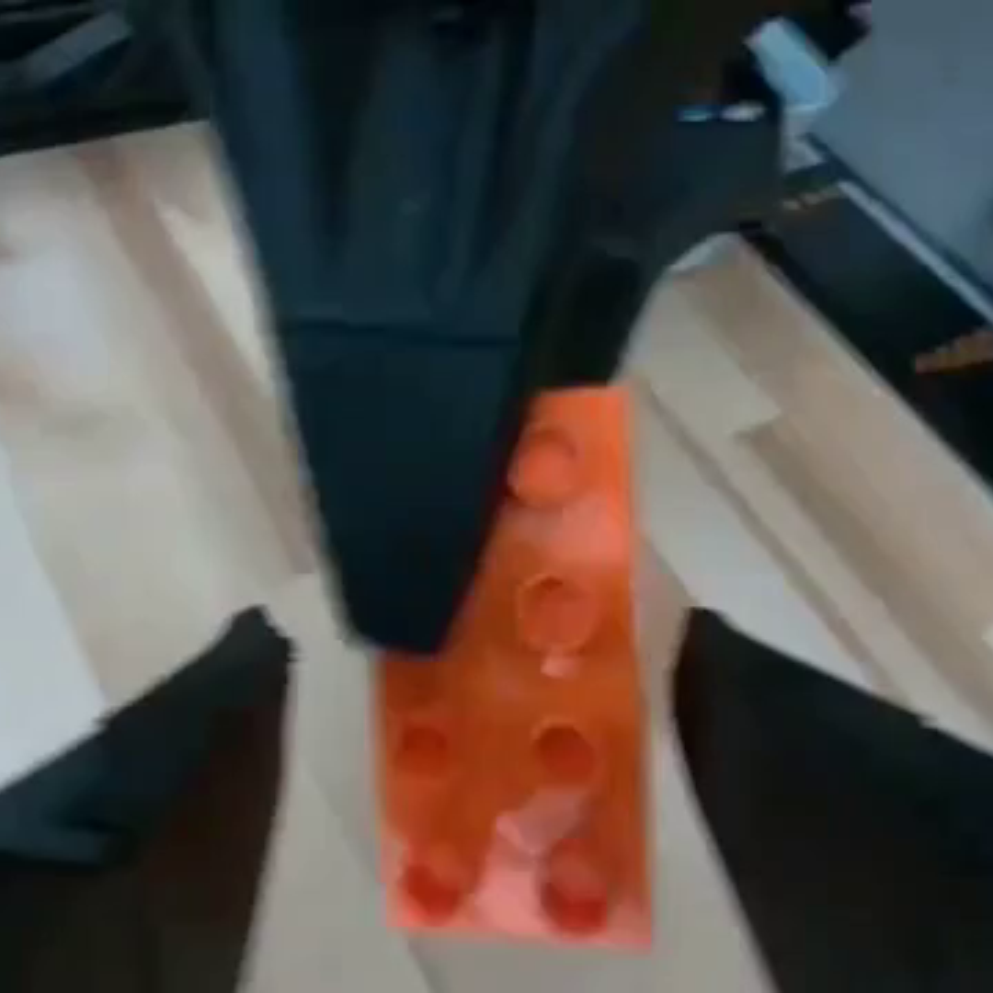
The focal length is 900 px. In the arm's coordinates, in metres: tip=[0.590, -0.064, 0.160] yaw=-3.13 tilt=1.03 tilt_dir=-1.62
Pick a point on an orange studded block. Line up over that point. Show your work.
Orange studded block: at (530, 724)
Spot straight below the gripper: (476, 661)
Offset right in the picture ≈ 0.004 m
Offset up in the picture ≈ -0.012 m
Picture right, in the arm's axes = (cos(yaw), sin(yaw)) = (cos(-3.13), sin(-3.13)) = (-1.000, -0.012)
Picture up, in the arm's axes = (-sin(yaw), cos(yaw)) = (0.012, -1.000)
Move = offset right × picture right + offset up × picture up = 0.004 × (-1.000, -0.012) + (-0.012) × (0.012, -1.000) = (-0.004, 0.012) m
Target = tip + move = (0.590, -0.064) + (-0.004, 0.012) = (0.586, -0.052) m
Distance to move = √((-0.004)² + 0.012²) = 0.013 m
Lined up before the move (within 0.02 m)? 0.013 < 0.02, so yes
